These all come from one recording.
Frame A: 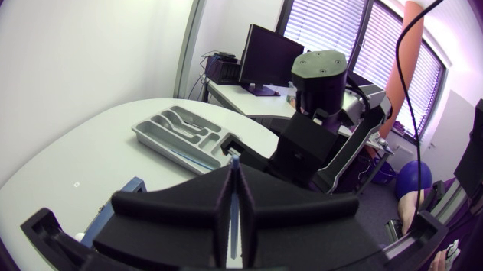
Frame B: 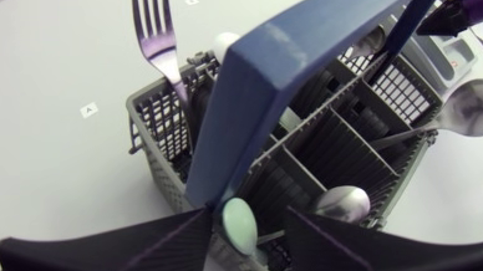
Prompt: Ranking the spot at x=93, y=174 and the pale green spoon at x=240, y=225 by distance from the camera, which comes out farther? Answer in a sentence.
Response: Of the spot at x=93, y=174 and the pale green spoon at x=240, y=225, the one with the larger depth is the spot at x=93, y=174.

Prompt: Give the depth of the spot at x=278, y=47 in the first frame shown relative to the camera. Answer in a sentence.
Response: The camera is separated from the spot at x=278, y=47 in the first frame shown by 127.4cm.

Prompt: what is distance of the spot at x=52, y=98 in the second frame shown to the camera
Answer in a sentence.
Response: The z-distance from the camera to the spot at x=52, y=98 in the second frame shown is 27.1cm.

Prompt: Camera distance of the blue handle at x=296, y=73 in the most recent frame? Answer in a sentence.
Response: In camera coordinates, the blue handle at x=296, y=73 in the most recent frame has a depth of 6.0cm.

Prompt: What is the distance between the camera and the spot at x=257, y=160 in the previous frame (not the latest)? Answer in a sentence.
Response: The camera is separated from the spot at x=257, y=160 in the previous frame (not the latest) by 17.6cm.

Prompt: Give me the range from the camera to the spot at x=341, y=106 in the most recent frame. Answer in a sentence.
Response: In camera coordinates, the spot at x=341, y=106 in the most recent frame has a depth of 22.5cm.

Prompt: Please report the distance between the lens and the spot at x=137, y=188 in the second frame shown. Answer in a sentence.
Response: Relative to the camera, the spot at x=137, y=188 in the second frame shown sits at a depth of 24.3cm.

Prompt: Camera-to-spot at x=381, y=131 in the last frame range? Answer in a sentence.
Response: By my estimate, the spot at x=381, y=131 in the last frame is 21.4cm from the camera.

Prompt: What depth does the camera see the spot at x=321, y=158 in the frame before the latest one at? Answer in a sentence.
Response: The range from the camera to the spot at x=321, y=158 in the frame before the latest one is 12.0cm.

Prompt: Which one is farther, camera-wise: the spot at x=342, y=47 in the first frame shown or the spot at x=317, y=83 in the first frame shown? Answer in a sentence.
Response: Of the spot at x=342, y=47 in the first frame shown and the spot at x=317, y=83 in the first frame shown, the more distant from the viewpoint is the spot at x=342, y=47 in the first frame shown.

